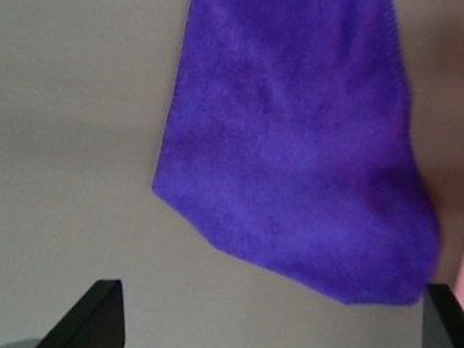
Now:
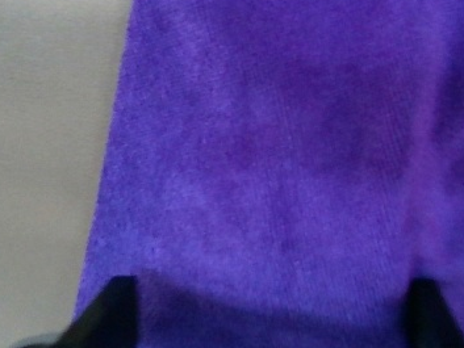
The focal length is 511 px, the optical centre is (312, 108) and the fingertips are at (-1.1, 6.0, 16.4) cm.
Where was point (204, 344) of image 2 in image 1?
[227, 160]
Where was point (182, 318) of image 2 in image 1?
[217, 147]
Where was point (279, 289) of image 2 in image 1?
[262, 131]
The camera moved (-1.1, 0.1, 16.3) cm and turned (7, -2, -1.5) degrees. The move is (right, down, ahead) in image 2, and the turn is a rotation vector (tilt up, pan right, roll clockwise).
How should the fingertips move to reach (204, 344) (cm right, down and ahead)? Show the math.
In image 1: (227, 160)
Lens distortion: small
With the camera's turn undone = (227, 160) rotated by (-7, 2, 1.5) degrees = (242, 222)
Parallax in y = 222 - 344 = -122 px
Pixels from centre = 222 - 108 = 114 px
Depth = (focal length × move down - pixels from centre × move ahead) / parallax = (511 × 0.1 - 114 × 16.3) / (-122) = (51.1 - 1858.2) / (-122) = -1807.1 / (-122) = 14.8 cm
Right of the camera = (x - centre x) × depth / focal length = (204 - 312) × 14.8 / 511 = -3.1 cm
Down from the camera = (y - centre y) × depth / focal length = (344 - 108) × 14.8 / 511 = 6.8 cm
From the fingertips = (right, down, depth) - fingertips = (-3.1, 6.8, 14.8) - (-1.1, 6.0, 16.4) = (-2.0, 0.8, -1.6) cm
If I closed now, would that point be between the fingertips? maybe
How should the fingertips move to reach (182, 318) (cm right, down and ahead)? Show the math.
In image 1: (217, 147)
Lens distortion: small
With the camera's turn undone = (217, 147) rotated by (-7, 2, 1.5) degrees = (232, 208)
Parallax in y = 208 - 318 = -110 px
Pixels from centre = 208 - 108 = 100 px
Depth = (focal length × move down - pixels from centre × move ahead) / parallax = (511 × 0.1 - 100 × 16.3) / (-110) = (51.1 - 1630) / (-110) = -1578.9 / (-110) = 14.4 cm
Right of the camera = (x - centre x) × depth / focal length = (182 - 312) × 14.4 / 511 = -3.7 cm
Down from the camera = (y - centre y) × depth / focal length = (318 - 108) × 14.4 / 511 = 5.9 cm
From the fingertips = (right, down, depth) - fingertips = (-3.7, 5.9, 14.4) - (-1.1, 6.0, 16.4) = (-2.6, -0.1, -2.0) cm
If I closed now, would that point be between the fingertips? maybe
